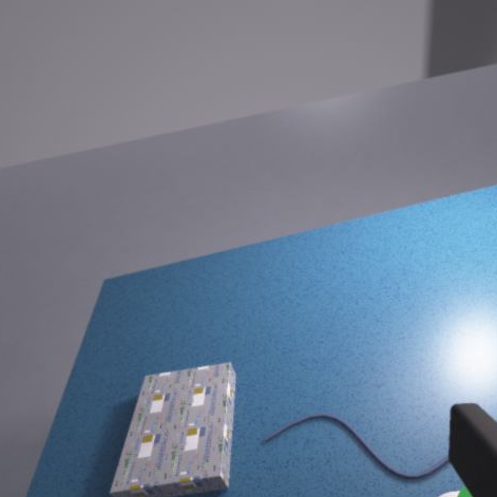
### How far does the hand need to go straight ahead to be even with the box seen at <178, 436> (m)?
Approx. 0.31 meters.

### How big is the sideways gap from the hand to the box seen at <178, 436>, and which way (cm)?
11 centimeters left or so.

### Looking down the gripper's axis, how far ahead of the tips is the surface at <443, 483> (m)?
The surface at <443, 483> is 0.26 meters ahead.

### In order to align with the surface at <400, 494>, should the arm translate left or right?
right

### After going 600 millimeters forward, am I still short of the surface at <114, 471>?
No

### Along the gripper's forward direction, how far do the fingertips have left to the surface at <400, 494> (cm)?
Roughly 25 centimeters ahead of the tips.

